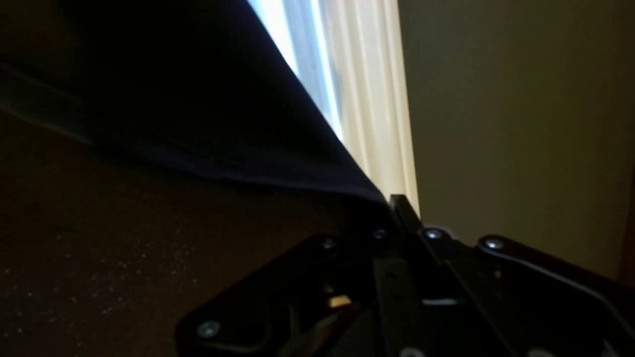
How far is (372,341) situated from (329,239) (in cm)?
4.5

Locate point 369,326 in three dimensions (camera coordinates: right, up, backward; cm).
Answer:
(1.2, -3.4, -8.5)

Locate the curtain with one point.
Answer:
(213, 114)

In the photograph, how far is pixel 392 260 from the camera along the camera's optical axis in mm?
104

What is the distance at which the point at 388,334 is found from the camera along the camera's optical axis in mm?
73

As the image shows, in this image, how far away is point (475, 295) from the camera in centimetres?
8.9

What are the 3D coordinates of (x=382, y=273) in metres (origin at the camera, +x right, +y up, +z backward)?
(0.017, -0.025, -0.097)

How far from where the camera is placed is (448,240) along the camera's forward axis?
0.124m

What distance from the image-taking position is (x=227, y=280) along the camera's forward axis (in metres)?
0.201

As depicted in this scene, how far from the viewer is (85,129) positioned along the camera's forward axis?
18.3cm

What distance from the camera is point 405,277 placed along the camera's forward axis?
9.7 cm

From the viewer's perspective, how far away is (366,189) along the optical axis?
0.561 feet

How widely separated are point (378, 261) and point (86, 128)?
0.164 m

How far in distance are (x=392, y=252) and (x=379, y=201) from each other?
3.9cm
